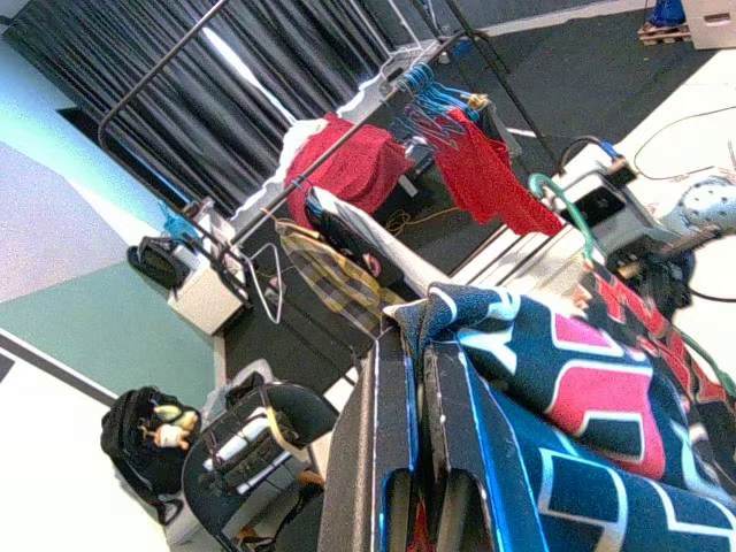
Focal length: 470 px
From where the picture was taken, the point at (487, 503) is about 6 centimetres away.
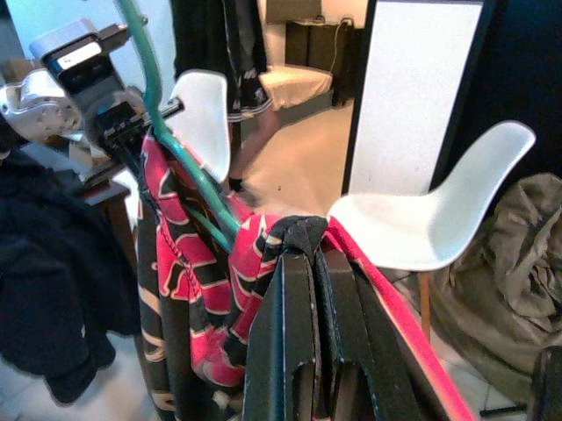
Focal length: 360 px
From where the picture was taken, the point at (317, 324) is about 7 centimetres away.
